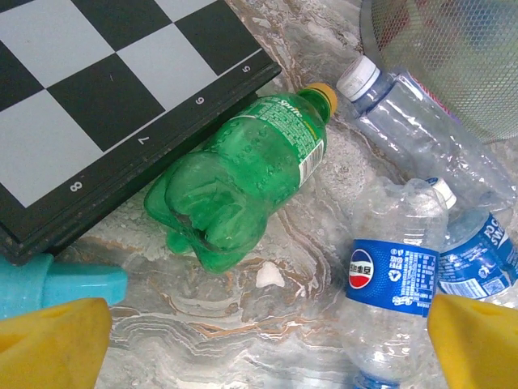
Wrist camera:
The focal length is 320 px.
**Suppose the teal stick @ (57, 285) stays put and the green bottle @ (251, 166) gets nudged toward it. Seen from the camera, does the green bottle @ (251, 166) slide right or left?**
left

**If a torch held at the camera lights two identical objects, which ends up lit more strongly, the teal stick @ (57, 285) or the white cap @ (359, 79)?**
the teal stick

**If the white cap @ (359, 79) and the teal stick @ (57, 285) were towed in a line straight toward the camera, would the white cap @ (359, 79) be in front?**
no

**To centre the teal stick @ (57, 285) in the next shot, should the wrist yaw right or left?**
left

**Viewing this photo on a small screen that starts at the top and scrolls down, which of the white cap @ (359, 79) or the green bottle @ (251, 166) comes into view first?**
the white cap

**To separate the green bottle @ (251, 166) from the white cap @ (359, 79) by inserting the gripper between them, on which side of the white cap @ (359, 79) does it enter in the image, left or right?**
left

